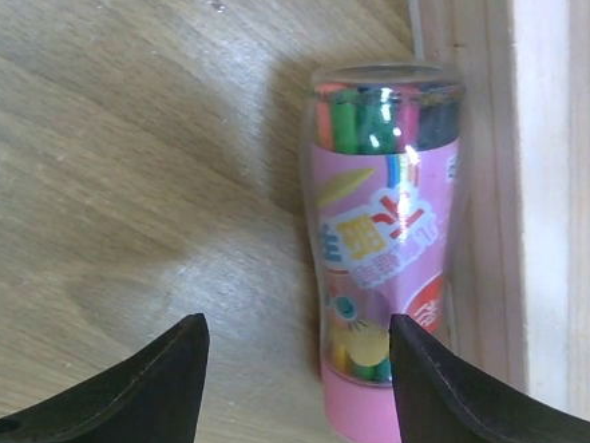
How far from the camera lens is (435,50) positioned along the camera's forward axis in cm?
16.0

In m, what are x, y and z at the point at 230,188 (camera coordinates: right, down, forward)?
(-0.021, -0.011, 0.172)

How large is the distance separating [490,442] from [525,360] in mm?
116

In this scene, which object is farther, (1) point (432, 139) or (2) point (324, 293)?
(2) point (324, 293)

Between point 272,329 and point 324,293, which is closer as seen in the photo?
point 324,293

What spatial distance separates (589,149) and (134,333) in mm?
182

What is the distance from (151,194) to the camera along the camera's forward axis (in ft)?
0.544

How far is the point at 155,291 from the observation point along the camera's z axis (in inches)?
6.94

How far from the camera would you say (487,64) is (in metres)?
0.137

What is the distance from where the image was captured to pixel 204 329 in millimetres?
144

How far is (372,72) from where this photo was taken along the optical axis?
0.471 ft

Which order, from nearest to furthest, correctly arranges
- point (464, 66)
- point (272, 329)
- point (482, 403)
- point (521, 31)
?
point (482, 403) → point (521, 31) → point (464, 66) → point (272, 329)

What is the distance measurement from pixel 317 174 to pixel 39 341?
10.7 centimetres

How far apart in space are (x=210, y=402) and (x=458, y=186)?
0.121 meters

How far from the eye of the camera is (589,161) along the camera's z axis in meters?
0.200

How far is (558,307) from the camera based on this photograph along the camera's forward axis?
15.5 cm

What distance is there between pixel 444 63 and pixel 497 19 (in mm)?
28

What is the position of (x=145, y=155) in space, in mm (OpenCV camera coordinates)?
(-45, -20, 162)

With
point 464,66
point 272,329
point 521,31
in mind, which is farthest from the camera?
point 272,329

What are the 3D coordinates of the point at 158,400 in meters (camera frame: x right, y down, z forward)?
(-0.027, 0.036, 0.103)

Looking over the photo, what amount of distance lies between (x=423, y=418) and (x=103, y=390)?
0.195 ft

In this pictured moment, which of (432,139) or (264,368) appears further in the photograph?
(264,368)

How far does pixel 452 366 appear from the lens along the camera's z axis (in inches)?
3.92
